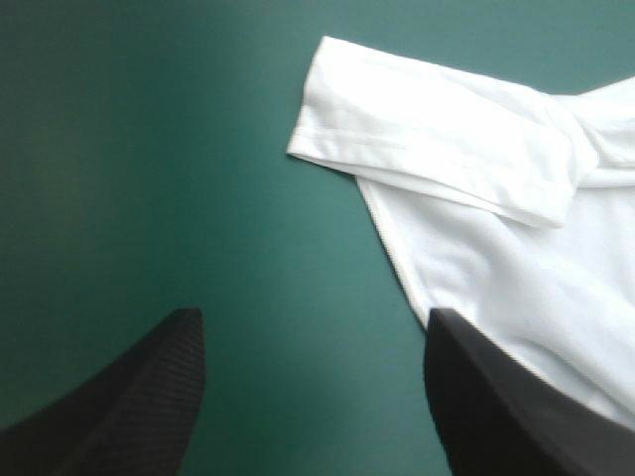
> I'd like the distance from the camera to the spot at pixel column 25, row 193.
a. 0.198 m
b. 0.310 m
b
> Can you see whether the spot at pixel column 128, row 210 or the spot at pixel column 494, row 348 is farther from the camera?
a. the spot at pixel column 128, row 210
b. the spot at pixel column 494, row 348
a
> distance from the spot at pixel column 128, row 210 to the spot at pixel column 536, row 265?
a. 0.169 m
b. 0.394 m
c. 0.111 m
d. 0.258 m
d
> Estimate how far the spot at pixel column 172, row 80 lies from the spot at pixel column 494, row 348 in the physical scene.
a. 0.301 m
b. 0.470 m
a
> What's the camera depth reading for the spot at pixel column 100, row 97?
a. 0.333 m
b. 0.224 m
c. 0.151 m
a
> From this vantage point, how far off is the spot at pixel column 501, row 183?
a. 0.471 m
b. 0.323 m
b
